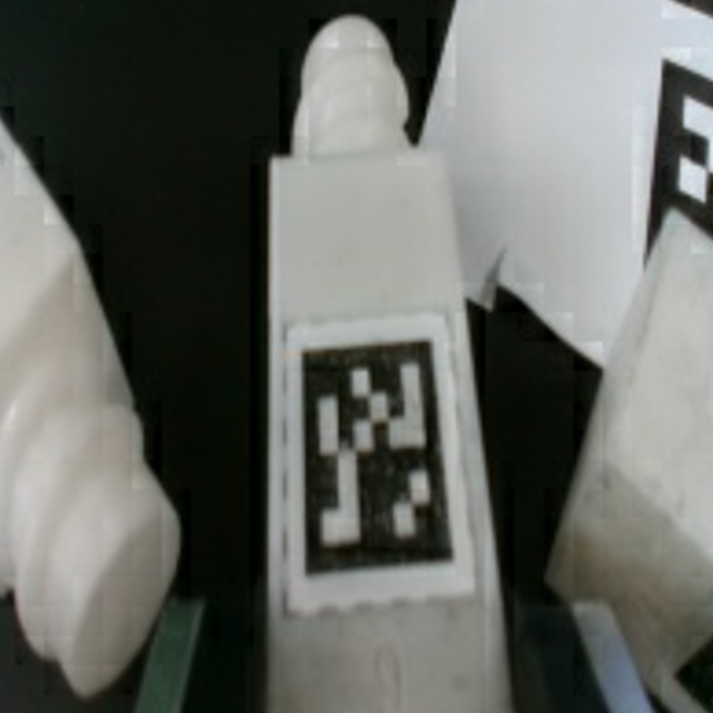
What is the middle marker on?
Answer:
The middle marker is on the flat face of a white block-shaped part with a threaded end.
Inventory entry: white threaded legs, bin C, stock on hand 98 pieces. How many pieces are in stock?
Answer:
98 pieces
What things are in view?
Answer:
White parts with screw-like ends, black-and-white square markers, a white sheet or panel, and the tips of the gripper.
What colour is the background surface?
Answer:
Black
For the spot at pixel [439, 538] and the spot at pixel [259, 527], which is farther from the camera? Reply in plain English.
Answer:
Of the spot at pixel [439, 538] and the spot at pixel [259, 527], the one sitting further away is the spot at pixel [259, 527].
